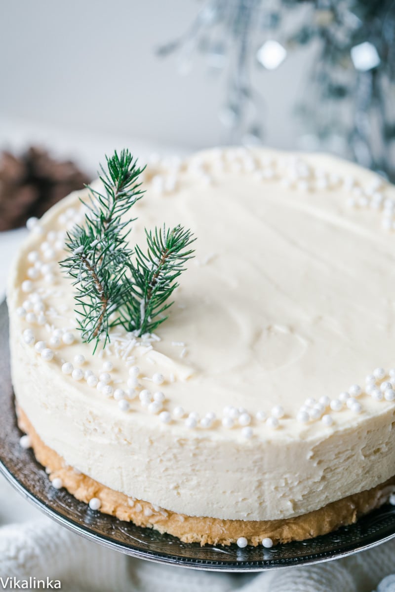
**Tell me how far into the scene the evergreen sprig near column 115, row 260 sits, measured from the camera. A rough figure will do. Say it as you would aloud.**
Five hundred six millimetres

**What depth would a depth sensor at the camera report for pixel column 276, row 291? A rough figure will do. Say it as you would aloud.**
Five hundred fifty-two millimetres

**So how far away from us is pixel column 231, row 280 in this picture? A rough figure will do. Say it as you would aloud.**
Five hundred fifty-six millimetres

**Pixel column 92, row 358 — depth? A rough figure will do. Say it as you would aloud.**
Five hundred seven millimetres

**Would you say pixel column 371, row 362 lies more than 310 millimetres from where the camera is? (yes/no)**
Yes

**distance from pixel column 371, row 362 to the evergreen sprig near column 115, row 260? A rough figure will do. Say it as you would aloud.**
One hundred thirty-six millimetres

